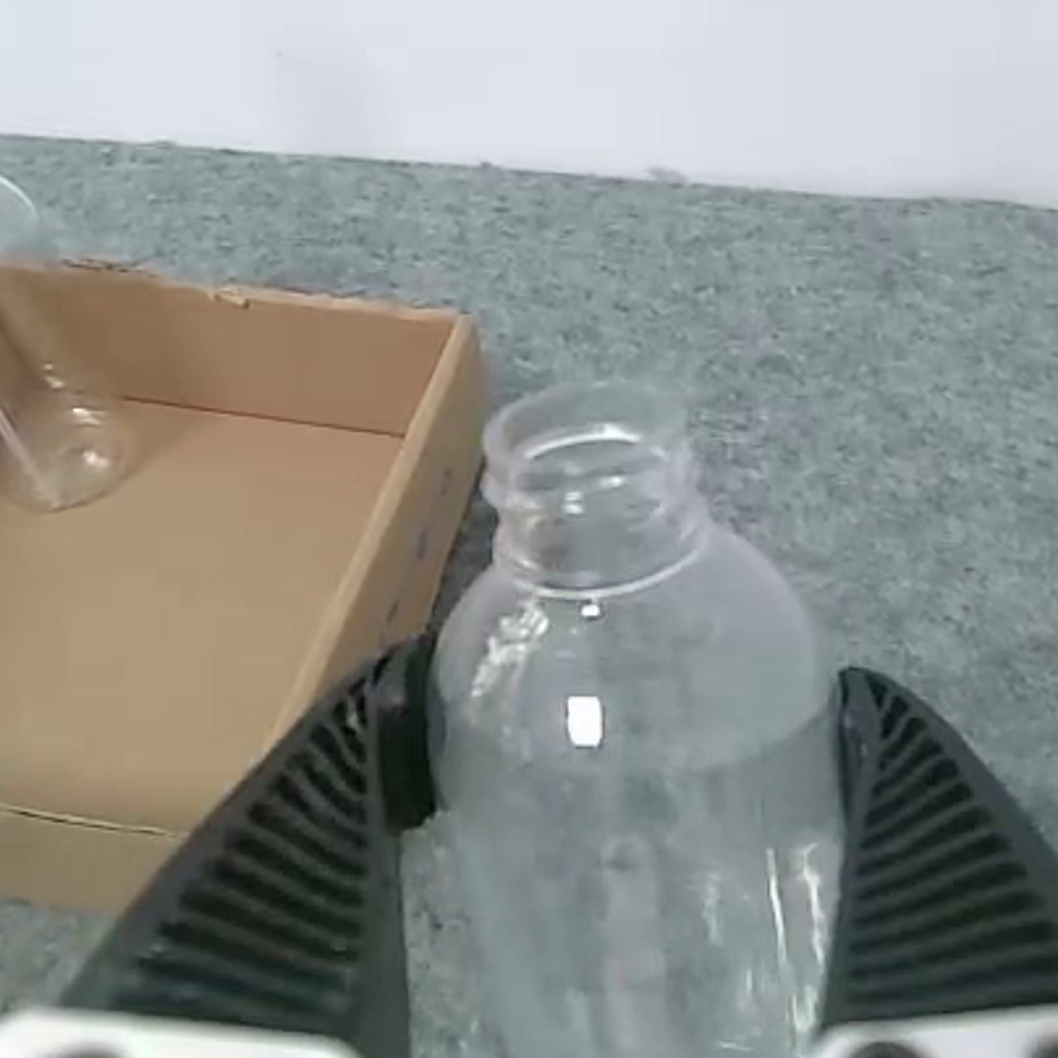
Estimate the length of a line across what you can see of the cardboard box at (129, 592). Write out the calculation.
Physical size ~ 15.7 cm
Opposite edges: (90, 904), (168, 283)
Apparent size = sqrt((168 - 90)**2 + (904 - 283)**2) = 626 px
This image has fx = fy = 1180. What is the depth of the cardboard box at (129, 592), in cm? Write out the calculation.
Depth = focal length * physical size / apparent size = 1180 * 15.7 / 626 = 29.6 cm
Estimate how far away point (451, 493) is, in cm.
30.9
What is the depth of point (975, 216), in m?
0.41
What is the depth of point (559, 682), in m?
0.12
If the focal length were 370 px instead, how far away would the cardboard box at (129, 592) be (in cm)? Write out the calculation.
Depth = focal length * physical size / apparent size = 370 * 15.7 / 626 = 9.3 cm
